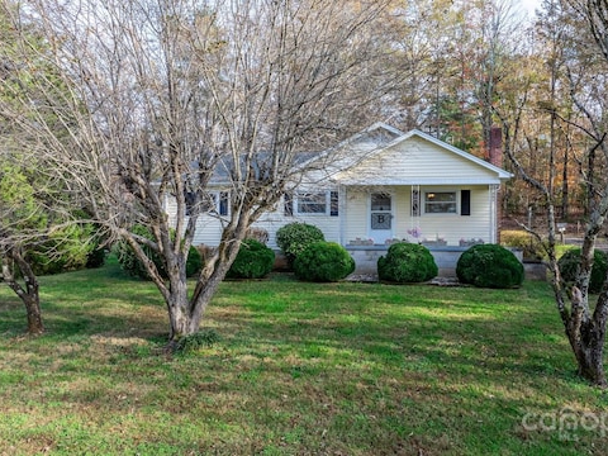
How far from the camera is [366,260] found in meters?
12.4

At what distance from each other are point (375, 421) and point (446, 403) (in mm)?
757

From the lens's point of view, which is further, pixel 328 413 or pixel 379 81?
pixel 379 81

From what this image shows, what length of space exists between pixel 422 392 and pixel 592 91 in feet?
20.3

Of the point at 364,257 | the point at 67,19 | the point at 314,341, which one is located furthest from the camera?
the point at 364,257

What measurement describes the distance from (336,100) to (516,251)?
8339 millimetres

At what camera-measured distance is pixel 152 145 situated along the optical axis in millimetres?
5030

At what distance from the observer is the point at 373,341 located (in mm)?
5554

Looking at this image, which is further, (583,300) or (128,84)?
(128,84)

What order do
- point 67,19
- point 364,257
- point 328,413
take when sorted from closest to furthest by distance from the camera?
point 328,413 < point 67,19 < point 364,257

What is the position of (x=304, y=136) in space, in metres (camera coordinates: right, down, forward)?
(0.02, -1.20, 5.40)

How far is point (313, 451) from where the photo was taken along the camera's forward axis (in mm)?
3051

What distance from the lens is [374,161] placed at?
7.89 meters

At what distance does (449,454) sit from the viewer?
2.92 meters

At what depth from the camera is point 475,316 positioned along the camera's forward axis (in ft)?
22.4

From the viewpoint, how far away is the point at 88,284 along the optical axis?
433 inches

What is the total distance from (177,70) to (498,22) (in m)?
9.02

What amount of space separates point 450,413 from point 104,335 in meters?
4.99

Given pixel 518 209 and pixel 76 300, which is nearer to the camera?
pixel 76 300

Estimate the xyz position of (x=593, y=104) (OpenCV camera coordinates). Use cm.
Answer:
(618, -264, 827)

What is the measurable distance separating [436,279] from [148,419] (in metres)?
8.68

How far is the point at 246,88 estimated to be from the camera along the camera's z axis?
4.92 metres

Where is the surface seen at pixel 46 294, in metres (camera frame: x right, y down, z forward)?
(-5.55, 1.44, 9.50)
